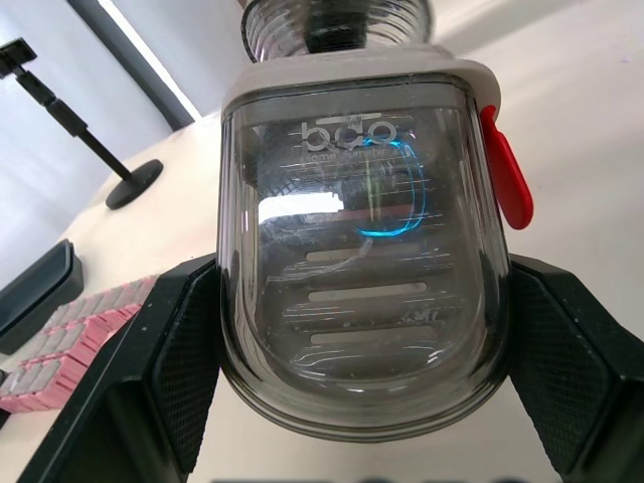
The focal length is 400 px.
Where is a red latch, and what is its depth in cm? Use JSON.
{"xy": [510, 186], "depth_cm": 9.8}
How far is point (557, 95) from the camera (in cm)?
23.5
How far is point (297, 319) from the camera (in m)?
0.08
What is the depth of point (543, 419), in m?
0.07
